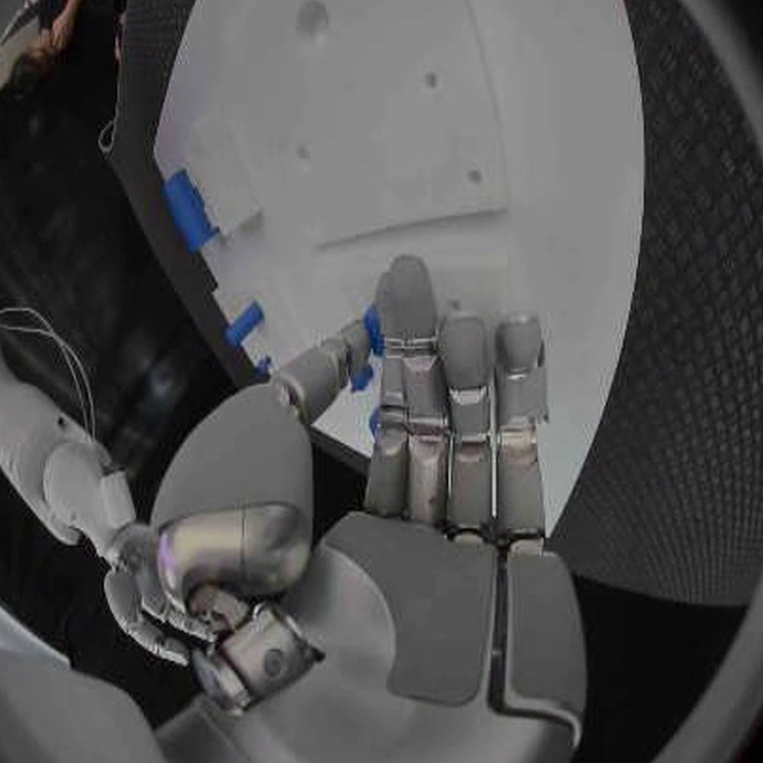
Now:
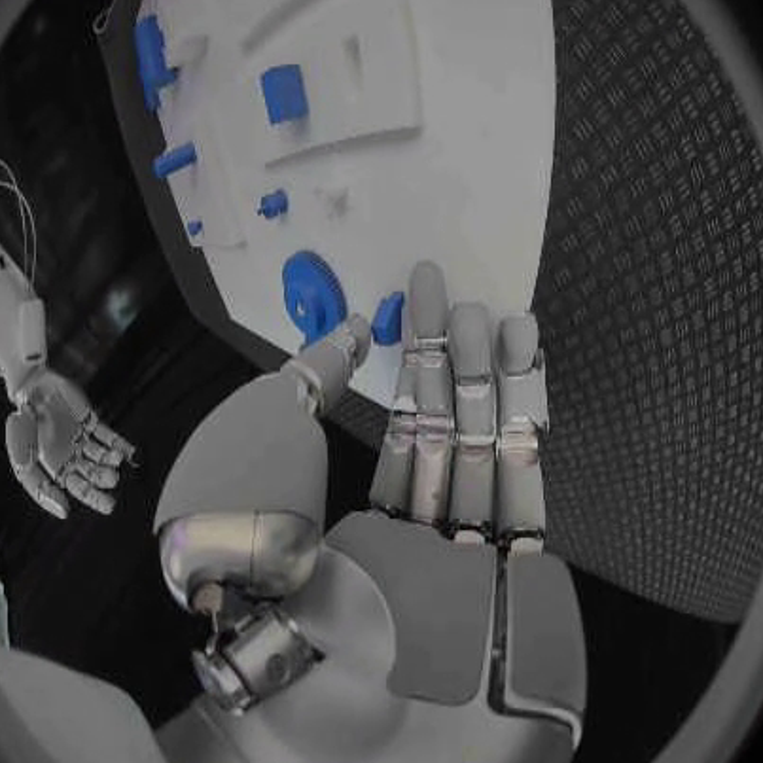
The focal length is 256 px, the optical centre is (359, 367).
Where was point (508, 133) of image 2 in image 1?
[578, 377]
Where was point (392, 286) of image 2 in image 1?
hidden
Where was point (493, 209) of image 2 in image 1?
[560, 416]
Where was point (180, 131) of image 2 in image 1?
[233, 277]
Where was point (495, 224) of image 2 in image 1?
[561, 424]
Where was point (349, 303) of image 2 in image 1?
hidden
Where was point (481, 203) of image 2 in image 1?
[552, 412]
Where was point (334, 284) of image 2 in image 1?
hidden
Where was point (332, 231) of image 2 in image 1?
hidden
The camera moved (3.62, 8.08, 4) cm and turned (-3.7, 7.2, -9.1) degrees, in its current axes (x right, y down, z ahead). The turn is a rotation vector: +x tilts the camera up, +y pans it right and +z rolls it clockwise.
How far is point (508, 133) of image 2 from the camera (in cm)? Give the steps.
Match in image 1: (578, 377)
Lens distortion: too large to triangulate
Estimated depth ~ 6.9 cm
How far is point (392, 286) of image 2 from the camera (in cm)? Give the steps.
Match in image 1: hidden, so can't triangulate
Estimated depth ~ 14.1 cm
